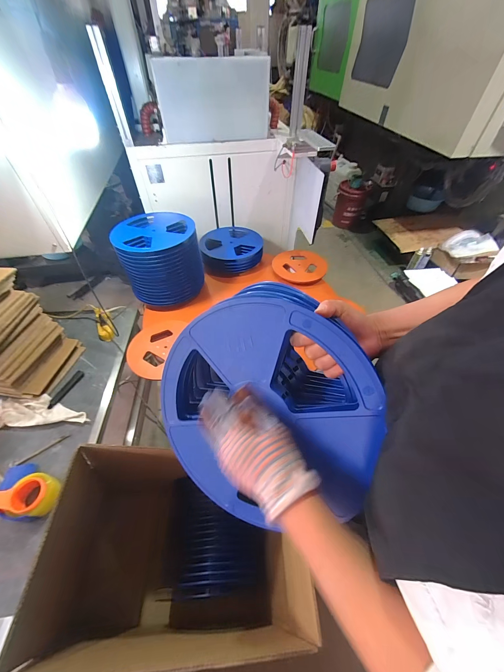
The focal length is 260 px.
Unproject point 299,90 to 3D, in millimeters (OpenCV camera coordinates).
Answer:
(293, -1504, 1579)

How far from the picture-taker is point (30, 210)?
763mm

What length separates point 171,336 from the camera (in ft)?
3.192

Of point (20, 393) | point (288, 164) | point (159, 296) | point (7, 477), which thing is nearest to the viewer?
point (7, 477)

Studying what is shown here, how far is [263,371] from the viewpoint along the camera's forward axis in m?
0.341

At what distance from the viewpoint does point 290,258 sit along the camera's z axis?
51.16 inches

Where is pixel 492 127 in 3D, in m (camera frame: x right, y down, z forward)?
(1.405, -1.214, 1.501)

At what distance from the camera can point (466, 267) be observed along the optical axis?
1807mm

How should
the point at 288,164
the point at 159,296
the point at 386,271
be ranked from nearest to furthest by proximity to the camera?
the point at 159,296, the point at 288,164, the point at 386,271

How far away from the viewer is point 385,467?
0.233m

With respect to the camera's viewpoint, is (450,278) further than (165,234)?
Yes

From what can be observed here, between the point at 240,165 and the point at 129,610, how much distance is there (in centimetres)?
174.1

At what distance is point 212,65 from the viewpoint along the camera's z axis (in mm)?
923

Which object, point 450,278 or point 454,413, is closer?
point 454,413

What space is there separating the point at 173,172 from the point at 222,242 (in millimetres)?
366

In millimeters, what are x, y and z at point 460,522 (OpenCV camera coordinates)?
(130, 116, 160)

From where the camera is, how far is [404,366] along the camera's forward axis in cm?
25.7

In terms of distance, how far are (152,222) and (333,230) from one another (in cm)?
204.5

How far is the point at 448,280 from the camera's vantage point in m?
1.820

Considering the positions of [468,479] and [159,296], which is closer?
[468,479]

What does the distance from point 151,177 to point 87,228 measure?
2.789 feet

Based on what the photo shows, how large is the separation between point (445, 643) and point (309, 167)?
1337 mm

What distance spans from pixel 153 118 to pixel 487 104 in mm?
1786
